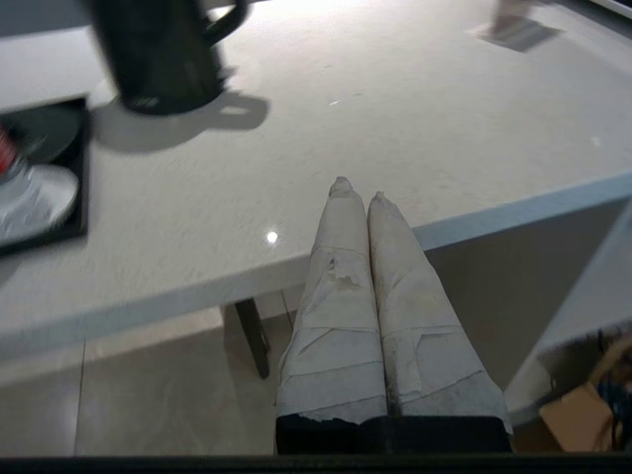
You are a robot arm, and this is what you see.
Question: depth check: the spot at (158, 254) vs the spot at (492, 338), which is farther
A) the spot at (492, 338)
B) the spot at (158, 254)
Answer: A

Question: Does the camera see the spot at (186, 252) from a shorter distance than the spot at (605, 203)?
A) Yes
B) No
Answer: A

Question: What's the distance from my viewpoint to the spot at (629, 52)?
A) 0.573 meters
B) 0.324 meters
C) 0.103 meters
D) 0.183 meters
Answer: A

Question: Less than 0.2 meters from the camera: is that where the spot at (273, 247) is?
A) No
B) Yes
Answer: A

Question: What distance separates the spot at (453, 120) from the camera?
A) 0.160 meters
B) 0.279 meters
C) 0.092 meters
D) 0.484 meters
Answer: D

Question: Based on this photo, what's the distance between the spot at (605, 203) and the spot at (453, 120)?
A) 0.206 meters
B) 0.082 meters
C) 0.052 meters
D) 0.130 meters
Answer: A

Question: Based on this photo, what's the distance between the spot at (158, 254) and the spot at (273, 247)?
A) 0.406 meters
B) 0.201 meters
C) 0.099 meters
D) 0.823 meters
Answer: C

